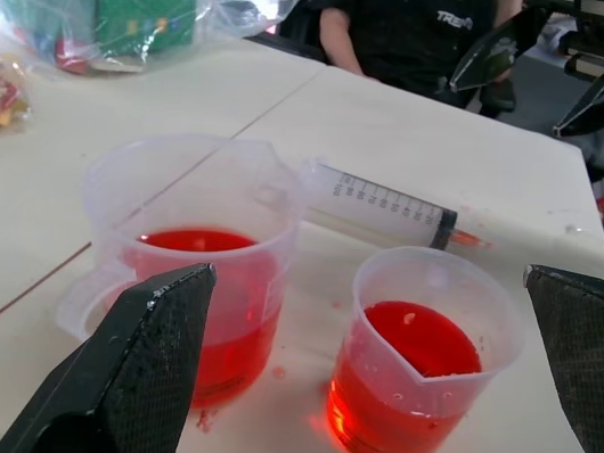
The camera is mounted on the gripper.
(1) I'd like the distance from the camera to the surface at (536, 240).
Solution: ~40.9 centimetres
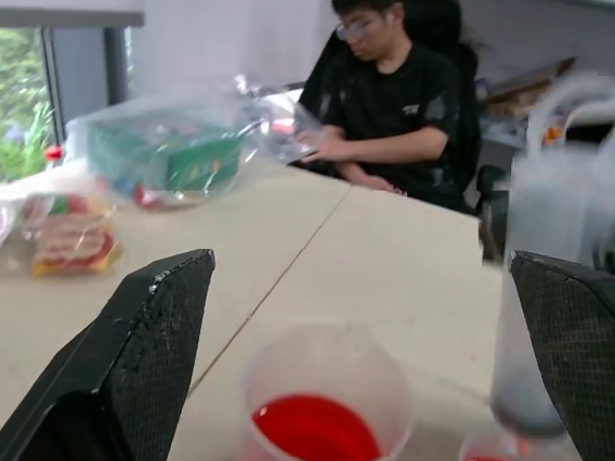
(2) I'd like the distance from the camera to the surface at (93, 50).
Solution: ~91.3 centimetres
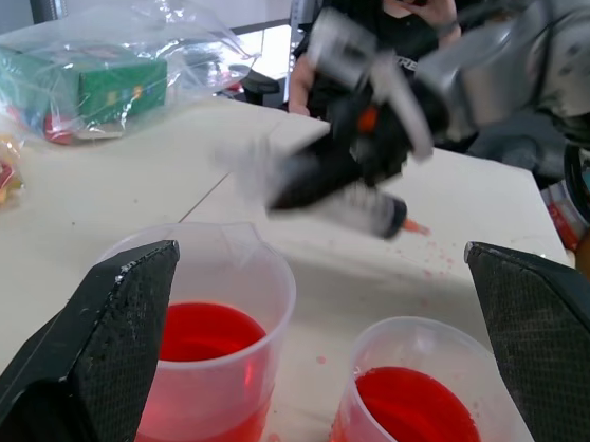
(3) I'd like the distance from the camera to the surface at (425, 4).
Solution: ~89.0 centimetres
